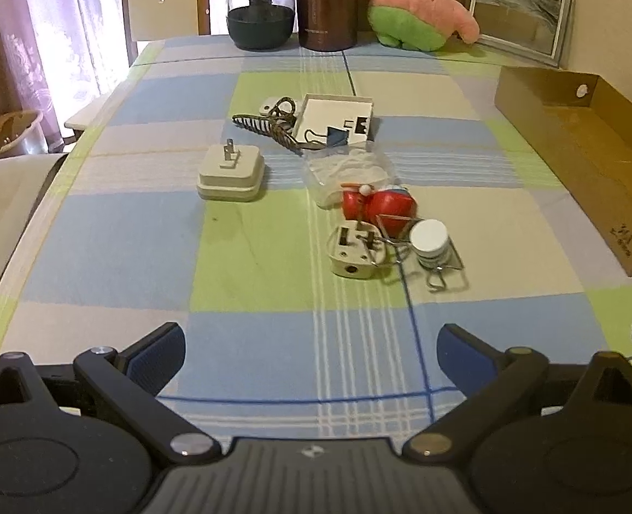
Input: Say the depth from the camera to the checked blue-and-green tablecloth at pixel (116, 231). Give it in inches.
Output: About 14.4 inches
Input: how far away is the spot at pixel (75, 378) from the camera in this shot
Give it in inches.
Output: About 3.3 inches
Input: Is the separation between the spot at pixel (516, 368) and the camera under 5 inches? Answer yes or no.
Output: Yes
